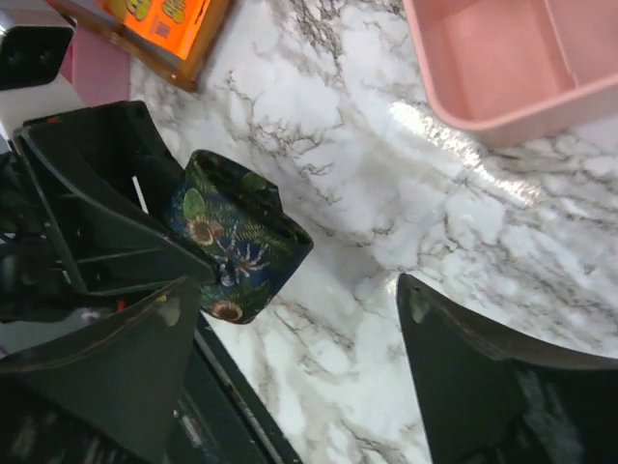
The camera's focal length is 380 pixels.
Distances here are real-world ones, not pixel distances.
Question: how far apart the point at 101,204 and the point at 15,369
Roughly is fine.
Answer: The real-world distance between the point at 101,204 and the point at 15,369 is approximately 16 centimeters.

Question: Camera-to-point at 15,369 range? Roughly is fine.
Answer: Measured from the camera, the point at 15,369 is 6 centimeters away.

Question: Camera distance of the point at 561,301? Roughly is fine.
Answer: In camera coordinates, the point at 561,301 has a depth of 24 centimeters.

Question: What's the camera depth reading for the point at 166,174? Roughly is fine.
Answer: The estimated depth of the point at 166,174 from the camera is 25 centimeters.

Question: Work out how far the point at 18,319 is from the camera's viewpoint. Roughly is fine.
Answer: From where the picture was taken, the point at 18,319 is about 39 centimeters away.

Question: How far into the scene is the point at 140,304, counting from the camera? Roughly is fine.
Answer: The scene depth at the point at 140,304 is 11 centimeters.

